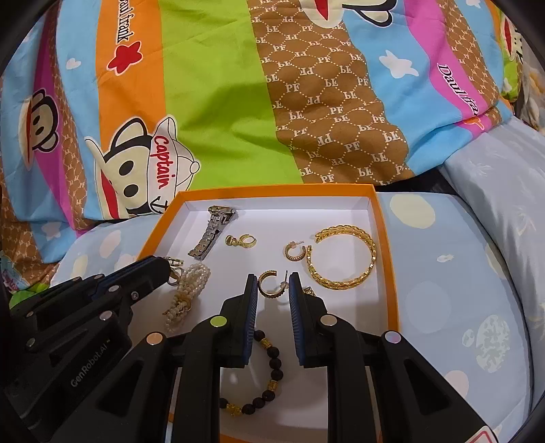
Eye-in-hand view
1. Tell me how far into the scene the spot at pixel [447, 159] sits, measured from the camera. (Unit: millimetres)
The spot at pixel [447, 159] sits about 179 millimetres away.
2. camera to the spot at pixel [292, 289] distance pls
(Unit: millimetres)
Its depth is about 107 millimetres.
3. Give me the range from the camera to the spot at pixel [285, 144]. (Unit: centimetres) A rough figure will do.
25 centimetres or so.
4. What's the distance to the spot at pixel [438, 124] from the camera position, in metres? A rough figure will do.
0.18 metres or so.
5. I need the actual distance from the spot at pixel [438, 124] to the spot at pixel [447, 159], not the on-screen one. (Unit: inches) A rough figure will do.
Roughly 2 inches.
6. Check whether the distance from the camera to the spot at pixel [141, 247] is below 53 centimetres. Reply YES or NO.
YES
